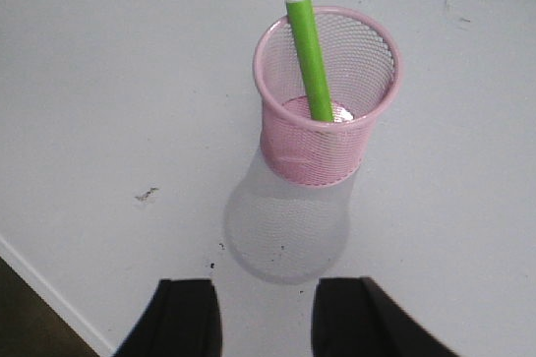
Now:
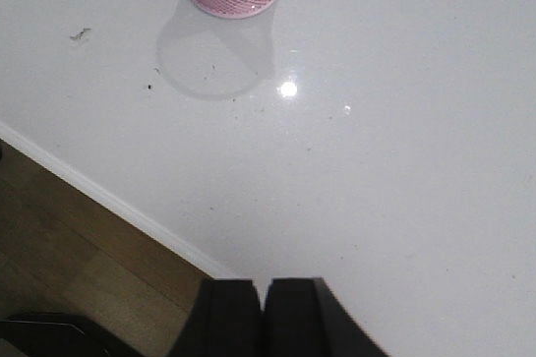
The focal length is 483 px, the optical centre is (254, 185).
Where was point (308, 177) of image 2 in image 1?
out of view
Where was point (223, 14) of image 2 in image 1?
[298, 183]
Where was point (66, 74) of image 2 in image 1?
[128, 239]
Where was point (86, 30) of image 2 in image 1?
[153, 190]
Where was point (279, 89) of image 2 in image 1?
hidden
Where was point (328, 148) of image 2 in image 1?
out of view
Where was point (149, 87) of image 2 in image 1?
[212, 265]
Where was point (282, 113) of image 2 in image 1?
hidden
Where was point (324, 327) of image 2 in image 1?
on the gripper
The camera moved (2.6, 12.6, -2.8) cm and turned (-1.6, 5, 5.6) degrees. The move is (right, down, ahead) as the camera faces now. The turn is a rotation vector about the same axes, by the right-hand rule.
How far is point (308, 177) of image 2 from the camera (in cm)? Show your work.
Match in image 1: out of view, so can't triangulate
Depth: about 35.1 cm
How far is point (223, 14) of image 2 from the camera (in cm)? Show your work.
Match in image 1: (298, 183)
Lens distortion: small
Without the rotation = (298, 183) rotated by (1.6, -5, -5.6) degrees = (255, 167)
Parallax in y = 167 - 14 = 153 px
Pixels from centre = 167 - 185 = -18 px
Depth = (focal length * move down - pixels from centre * move ahead) / parallax = (483 * 12.6 - (-18) * (-2.8)) / 153 = (6085.8 - 50.4) / 153 = 6035.4 / 153 = 39.4 cm
